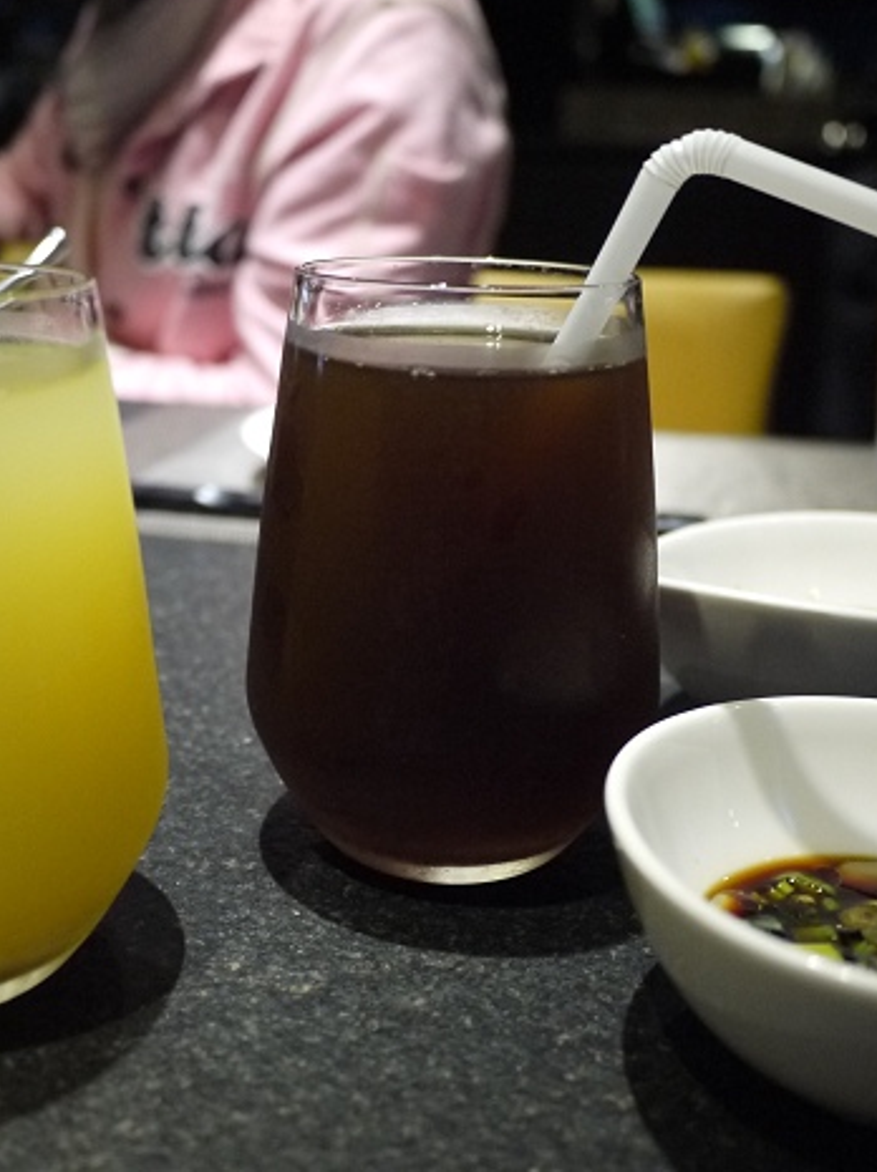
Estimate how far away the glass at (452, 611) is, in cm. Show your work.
Edges: (475, 260), (448, 887)
Physical size ≈ 12.2 cm
Size in the image = √((475 - 448)² + (887 - 260)²) = 628 px
Focal length ≈ 1310 px
Depth = focal length × physical size / size in the image = 1310 × 12.2 / 628 = 25.4 cm
